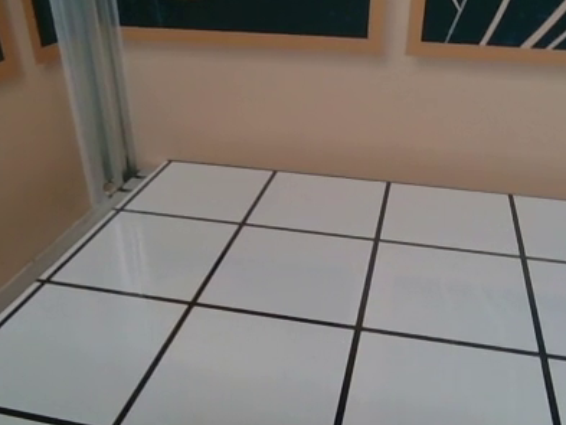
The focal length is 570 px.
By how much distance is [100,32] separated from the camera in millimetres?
501

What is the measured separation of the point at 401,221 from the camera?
1.412ft

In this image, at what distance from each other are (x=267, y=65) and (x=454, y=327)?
0.280 metres

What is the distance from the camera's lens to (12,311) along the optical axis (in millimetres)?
338

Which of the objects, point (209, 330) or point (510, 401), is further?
point (209, 330)

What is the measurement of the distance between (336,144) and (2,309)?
0.962 ft

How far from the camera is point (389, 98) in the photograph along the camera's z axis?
478mm

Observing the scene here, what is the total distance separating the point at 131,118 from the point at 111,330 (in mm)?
275

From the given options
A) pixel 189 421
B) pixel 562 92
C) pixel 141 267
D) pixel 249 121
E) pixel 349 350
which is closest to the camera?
pixel 189 421

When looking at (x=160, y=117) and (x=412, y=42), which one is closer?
(x=412, y=42)

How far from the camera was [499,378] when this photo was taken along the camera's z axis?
0.283 meters

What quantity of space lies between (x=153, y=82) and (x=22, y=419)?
337mm

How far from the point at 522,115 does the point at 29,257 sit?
40.8 centimetres

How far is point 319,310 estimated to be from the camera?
1.099ft

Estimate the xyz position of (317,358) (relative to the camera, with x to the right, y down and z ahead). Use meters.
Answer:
(0.018, 0.077, 0.298)

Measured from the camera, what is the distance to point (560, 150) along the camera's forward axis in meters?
0.460

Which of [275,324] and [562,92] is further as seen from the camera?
[562,92]

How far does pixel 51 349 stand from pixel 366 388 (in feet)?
0.560

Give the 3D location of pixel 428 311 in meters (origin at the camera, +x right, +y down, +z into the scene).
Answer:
(0.086, 0.059, 0.332)

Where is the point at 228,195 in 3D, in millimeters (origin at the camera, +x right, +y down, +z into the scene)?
(-45, -14, 474)

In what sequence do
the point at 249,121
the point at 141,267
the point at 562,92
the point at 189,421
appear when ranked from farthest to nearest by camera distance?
the point at 249,121 > the point at 562,92 > the point at 141,267 > the point at 189,421

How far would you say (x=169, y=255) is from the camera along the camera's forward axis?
39.0 centimetres

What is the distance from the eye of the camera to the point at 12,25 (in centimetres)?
43.6
